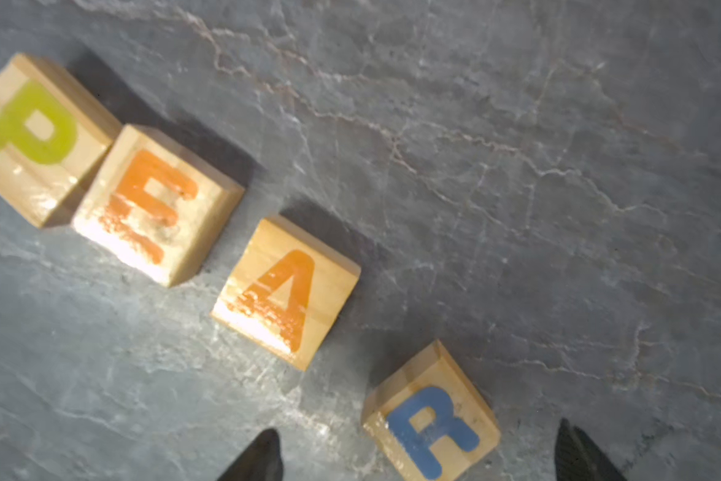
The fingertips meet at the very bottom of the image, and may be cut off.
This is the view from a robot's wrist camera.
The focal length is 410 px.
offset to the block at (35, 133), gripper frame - left by 9.7 centimetres, up by 6.0 centimetres and forward by 3.9 centimetres
